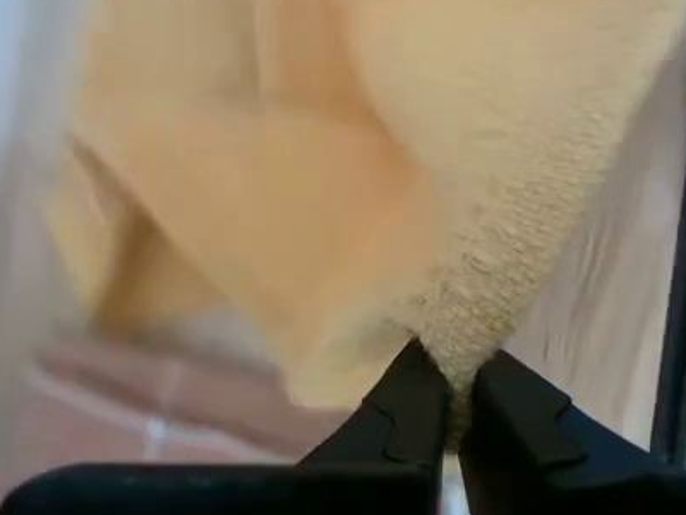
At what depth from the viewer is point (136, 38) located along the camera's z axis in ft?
1.127

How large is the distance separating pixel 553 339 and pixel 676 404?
0.076 m

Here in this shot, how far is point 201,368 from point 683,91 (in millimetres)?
316

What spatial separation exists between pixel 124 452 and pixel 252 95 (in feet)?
0.670

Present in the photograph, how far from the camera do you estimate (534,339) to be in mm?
309

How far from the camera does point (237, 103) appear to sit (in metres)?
0.315

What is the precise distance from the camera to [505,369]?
0.084 metres

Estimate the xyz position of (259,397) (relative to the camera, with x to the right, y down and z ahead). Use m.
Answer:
(-0.045, 0.077, 0.309)

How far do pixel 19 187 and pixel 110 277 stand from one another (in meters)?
0.094

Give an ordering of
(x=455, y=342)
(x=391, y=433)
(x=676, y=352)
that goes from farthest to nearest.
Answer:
1. (x=676, y=352)
2. (x=455, y=342)
3. (x=391, y=433)

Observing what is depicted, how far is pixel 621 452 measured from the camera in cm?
5.9

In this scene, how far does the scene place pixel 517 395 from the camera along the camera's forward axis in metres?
0.075

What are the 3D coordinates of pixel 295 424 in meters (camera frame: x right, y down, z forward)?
(-0.025, 0.090, 0.299)

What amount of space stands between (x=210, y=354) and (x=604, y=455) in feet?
0.985

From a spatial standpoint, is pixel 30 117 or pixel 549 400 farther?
pixel 30 117

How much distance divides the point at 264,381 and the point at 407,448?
0.263m

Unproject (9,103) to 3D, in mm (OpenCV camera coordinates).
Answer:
(-212, -98, 368)

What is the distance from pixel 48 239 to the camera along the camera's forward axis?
357mm

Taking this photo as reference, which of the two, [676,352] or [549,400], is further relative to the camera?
[676,352]

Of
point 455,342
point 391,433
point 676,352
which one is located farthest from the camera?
point 676,352

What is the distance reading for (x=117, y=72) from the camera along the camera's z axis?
0.343 m

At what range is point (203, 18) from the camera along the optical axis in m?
0.331
